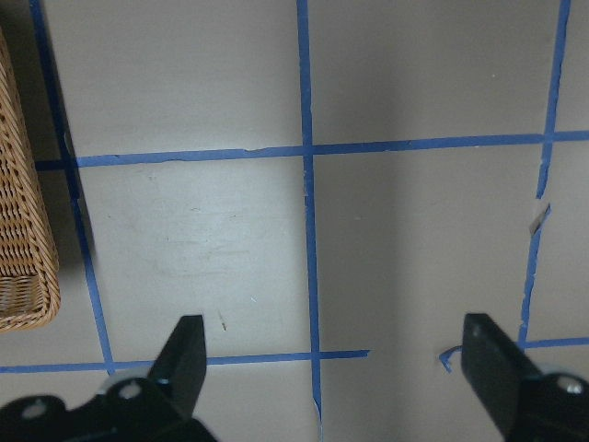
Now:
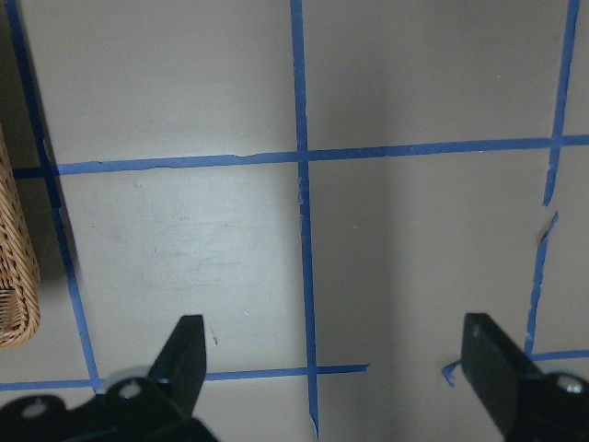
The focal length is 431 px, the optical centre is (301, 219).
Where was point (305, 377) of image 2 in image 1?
[308, 361]
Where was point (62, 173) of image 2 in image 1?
[81, 165]
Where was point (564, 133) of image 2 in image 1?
[556, 130]
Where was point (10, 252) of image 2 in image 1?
[34, 238]
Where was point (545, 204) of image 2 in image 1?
[538, 197]
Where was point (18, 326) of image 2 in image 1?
[40, 308]
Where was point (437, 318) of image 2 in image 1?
[435, 305]
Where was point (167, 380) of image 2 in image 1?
on the gripper
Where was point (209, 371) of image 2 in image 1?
[217, 356]
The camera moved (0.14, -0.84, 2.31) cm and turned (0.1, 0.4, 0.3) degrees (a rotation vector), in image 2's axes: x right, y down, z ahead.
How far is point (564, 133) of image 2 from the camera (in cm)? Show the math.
Same point in image 1: (556, 130)
Lens distortion: small
Corrected for the turn = (556, 130) rotated by (-0.1, -0.4, -0.3) degrees = (551, 130)
Disparity in x = 551 - 564 = -13 px
Pixels from centre = 551 - 301 = 250 px
Depth = (focal length * move right - pixels from centre * move ahead) / disparity = (431 * 0.14 - 250 * 2.31) / (-13) = (60.34 - 577.5) / (-13) = -517.16 / (-13) = 39.8 cm
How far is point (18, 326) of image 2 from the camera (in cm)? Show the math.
Same point in image 1: (40, 308)
Lens distortion: small
Corrected for the turn = (40, 308) rotated by (-0.1, -0.4, -0.3) degrees = (36, 311)
Disparity in x = 36 - 18 = 18 px
Pixels from centre = 36 - 301 = -265 px
Depth = (focal length * move right - pixels from centre * move ahead) / disparity = (431 * 0.14 - (-265) * 2.31) / 18 = (60.34 - (-612.15)) / 18 = 672.49 / 18 = 37.4 cm
